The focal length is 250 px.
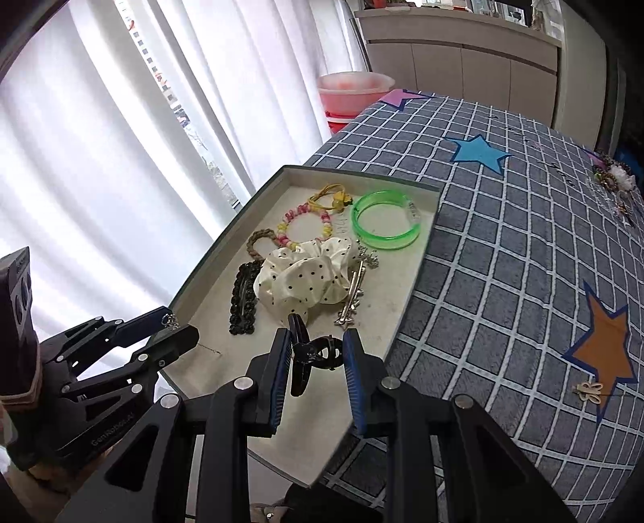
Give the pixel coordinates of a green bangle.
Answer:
[385, 225]

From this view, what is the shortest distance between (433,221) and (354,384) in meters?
0.205

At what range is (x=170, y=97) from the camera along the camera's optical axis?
44.1cm

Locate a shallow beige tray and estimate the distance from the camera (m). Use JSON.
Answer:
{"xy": [209, 322], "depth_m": 0.248}

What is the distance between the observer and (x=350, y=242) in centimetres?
22.0

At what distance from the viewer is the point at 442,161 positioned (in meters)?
0.298

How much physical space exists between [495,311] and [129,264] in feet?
2.262

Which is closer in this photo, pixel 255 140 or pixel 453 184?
pixel 453 184

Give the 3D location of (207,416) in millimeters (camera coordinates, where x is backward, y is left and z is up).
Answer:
(-65, 35, -46)

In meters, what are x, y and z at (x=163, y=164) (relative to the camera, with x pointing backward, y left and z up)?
(-0.477, 0.369, 0.269)

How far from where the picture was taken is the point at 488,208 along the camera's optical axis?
23.7 centimetres

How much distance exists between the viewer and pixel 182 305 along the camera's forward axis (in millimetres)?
246

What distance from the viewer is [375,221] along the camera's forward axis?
0.863 feet

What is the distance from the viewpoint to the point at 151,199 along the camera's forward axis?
482mm

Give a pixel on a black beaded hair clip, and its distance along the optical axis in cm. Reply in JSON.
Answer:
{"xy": [242, 300], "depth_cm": 24.3}

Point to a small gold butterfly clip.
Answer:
[589, 391]

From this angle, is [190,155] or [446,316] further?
[190,155]

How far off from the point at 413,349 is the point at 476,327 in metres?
0.061

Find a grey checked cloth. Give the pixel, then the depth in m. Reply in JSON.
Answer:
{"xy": [503, 258], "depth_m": 0.200}

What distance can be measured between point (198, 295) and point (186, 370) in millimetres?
87

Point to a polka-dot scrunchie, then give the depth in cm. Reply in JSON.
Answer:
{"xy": [306, 278], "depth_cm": 19.5}

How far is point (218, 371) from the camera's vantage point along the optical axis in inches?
8.40

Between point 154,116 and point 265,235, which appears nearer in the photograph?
point 265,235
